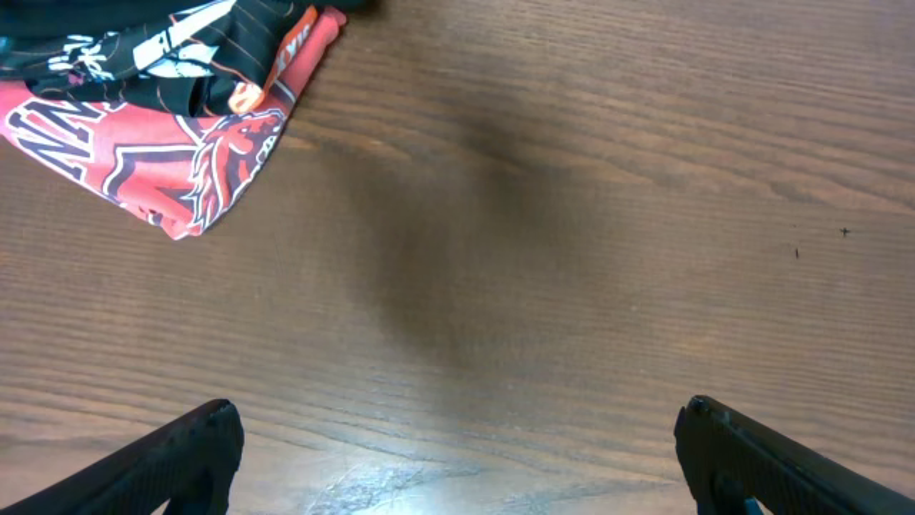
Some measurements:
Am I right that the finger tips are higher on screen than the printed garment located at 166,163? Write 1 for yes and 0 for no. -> 0
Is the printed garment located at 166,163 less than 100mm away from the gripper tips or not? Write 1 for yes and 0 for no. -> 0
